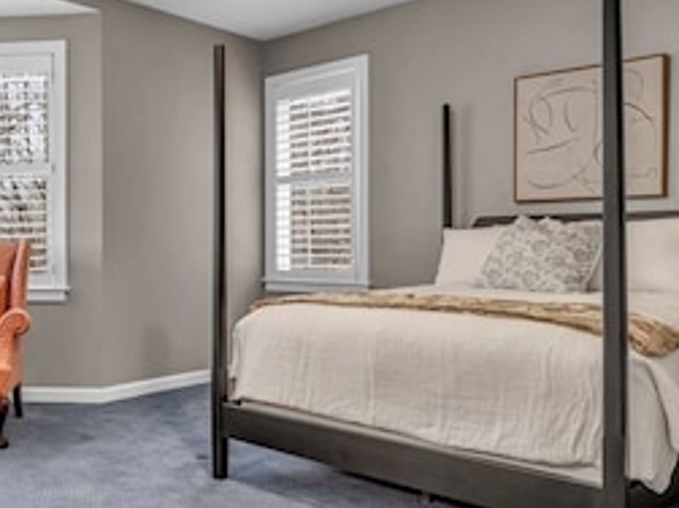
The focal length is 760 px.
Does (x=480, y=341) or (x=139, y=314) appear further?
(x=139, y=314)

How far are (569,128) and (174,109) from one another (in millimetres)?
2474

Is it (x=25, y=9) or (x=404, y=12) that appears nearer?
(x=25, y=9)

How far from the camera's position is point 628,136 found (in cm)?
448

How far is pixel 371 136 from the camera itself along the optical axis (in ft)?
17.8

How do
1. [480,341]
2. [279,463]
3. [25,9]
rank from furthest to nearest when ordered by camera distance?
[25,9], [279,463], [480,341]

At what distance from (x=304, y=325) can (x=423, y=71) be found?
8.62ft

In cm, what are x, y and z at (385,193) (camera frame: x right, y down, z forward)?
(26, -42, 541)

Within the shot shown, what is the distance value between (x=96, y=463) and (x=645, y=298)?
2.50 m

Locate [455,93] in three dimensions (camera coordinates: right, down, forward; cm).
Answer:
(67, -101, 509)

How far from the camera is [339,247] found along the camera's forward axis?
561 cm

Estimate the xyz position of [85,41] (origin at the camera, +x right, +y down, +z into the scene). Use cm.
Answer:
(-164, -138, 467)

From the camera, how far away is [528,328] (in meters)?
2.70

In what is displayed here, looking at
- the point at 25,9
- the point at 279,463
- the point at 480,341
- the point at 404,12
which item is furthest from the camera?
the point at 404,12

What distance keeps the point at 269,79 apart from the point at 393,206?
1482mm

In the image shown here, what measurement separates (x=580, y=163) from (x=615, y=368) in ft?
8.16

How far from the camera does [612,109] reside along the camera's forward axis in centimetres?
234

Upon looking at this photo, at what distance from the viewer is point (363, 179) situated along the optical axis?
18.0 feet

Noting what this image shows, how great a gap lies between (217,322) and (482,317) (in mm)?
1069

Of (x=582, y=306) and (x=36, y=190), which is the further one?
(x=36, y=190)

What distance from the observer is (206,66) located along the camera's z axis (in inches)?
216

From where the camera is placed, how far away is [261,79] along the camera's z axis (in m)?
6.01

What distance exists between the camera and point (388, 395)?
286cm
